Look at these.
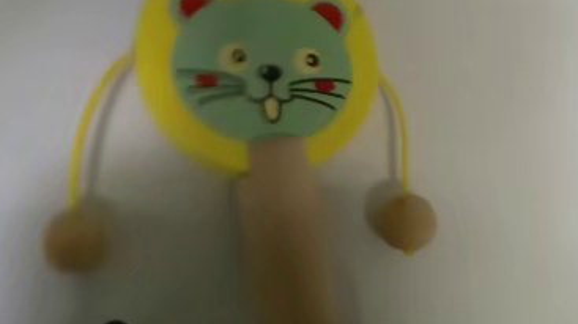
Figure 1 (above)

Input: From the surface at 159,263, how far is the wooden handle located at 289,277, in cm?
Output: 2.7
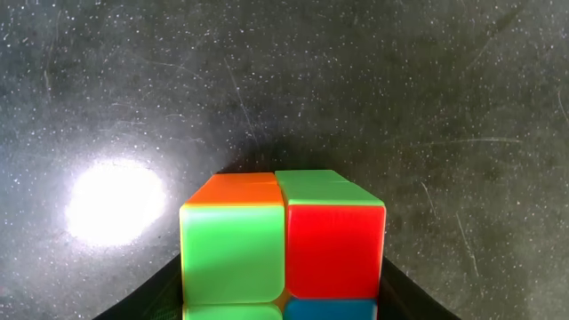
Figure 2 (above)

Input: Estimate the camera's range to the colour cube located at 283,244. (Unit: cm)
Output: 7.2
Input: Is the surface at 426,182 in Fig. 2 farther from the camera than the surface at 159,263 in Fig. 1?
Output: yes
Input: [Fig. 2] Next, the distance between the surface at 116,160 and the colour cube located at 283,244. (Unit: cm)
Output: 7.9
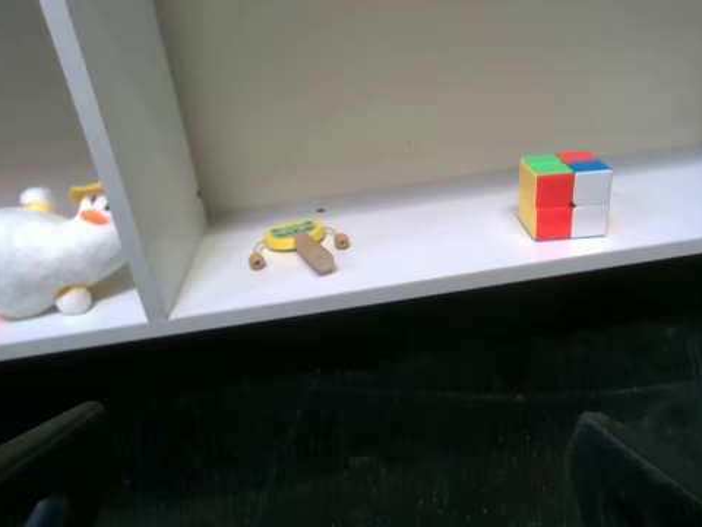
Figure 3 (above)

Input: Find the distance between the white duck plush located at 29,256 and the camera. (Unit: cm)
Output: 29.9
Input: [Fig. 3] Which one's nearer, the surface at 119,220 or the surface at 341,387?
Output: surface at 119,220
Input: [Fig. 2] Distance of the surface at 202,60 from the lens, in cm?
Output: 11.2
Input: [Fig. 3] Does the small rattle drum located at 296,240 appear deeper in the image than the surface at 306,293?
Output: yes
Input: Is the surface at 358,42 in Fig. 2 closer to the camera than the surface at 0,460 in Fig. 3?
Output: no
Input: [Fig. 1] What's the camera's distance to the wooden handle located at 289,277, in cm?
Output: 10.3
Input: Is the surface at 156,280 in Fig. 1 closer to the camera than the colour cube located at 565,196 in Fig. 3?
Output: yes
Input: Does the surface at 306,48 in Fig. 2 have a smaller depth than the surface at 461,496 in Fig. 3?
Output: yes
